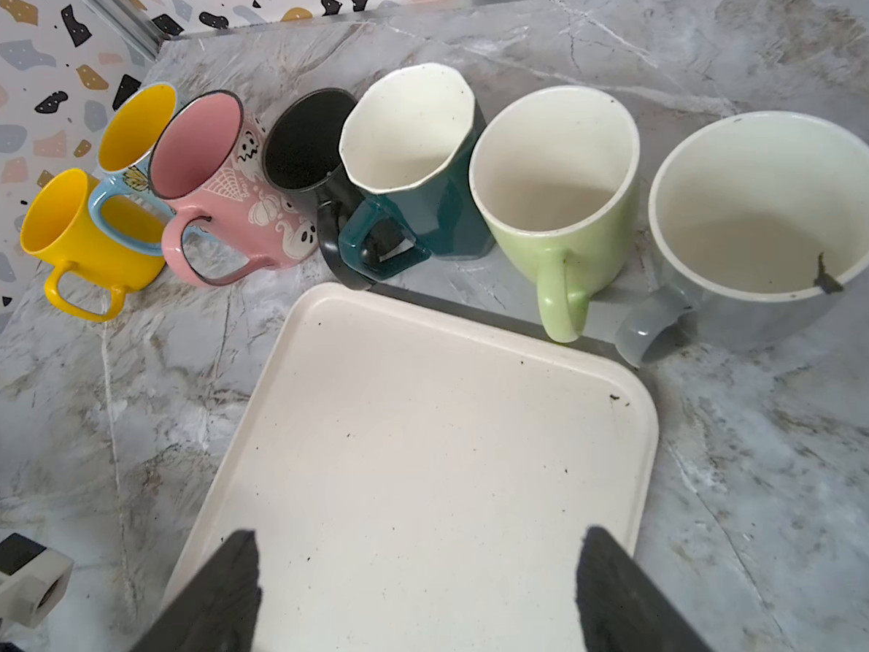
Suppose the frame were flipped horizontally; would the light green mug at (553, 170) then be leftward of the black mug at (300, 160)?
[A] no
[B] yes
[B] yes
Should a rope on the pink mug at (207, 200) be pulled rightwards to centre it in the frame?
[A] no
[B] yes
[B] yes
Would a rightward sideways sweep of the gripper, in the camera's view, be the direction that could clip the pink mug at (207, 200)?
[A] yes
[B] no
[B] no
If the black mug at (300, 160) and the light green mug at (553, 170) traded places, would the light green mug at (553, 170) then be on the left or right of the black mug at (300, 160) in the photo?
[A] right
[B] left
[B] left
